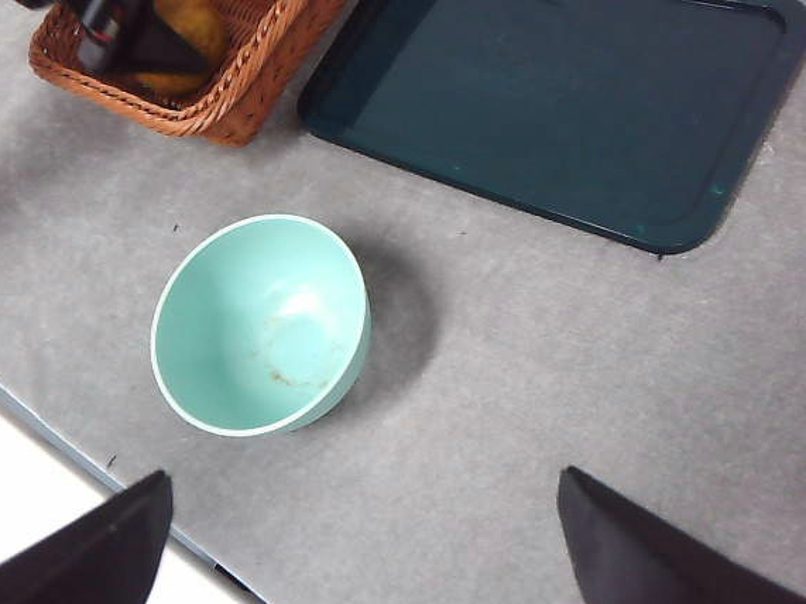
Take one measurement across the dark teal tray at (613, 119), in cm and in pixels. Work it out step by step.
Real size ≈ 26.2 cm
Edges: (307, 126), (767, 126)
Apparent size = 767 - 307 = 460 px
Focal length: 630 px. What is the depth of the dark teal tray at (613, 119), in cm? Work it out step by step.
Depth = focal length × real size / apparent size = 630 × 26.2 / 460 = 35.9 cm
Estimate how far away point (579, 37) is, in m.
0.38
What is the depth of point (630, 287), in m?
0.32
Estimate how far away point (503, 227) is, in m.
0.36
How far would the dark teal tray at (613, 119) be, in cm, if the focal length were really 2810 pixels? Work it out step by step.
Depth = focal length × real size / apparent size = 2810 × 26.2 / 460 = 160.0 cm
